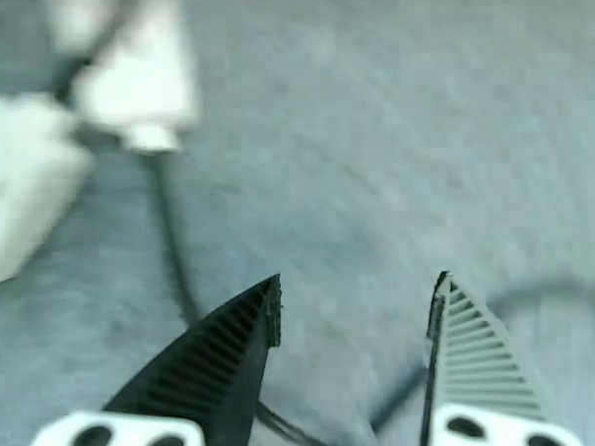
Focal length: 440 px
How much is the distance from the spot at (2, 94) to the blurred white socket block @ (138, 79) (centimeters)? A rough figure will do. ~5 cm
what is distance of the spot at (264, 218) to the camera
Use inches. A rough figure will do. 6 in from the camera.
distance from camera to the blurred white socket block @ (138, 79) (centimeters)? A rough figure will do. 13 cm.
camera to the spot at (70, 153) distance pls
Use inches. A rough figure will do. 5 in.
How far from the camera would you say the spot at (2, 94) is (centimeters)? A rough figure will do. Its depth is about 14 cm.
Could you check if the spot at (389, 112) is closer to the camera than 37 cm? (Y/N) Y.
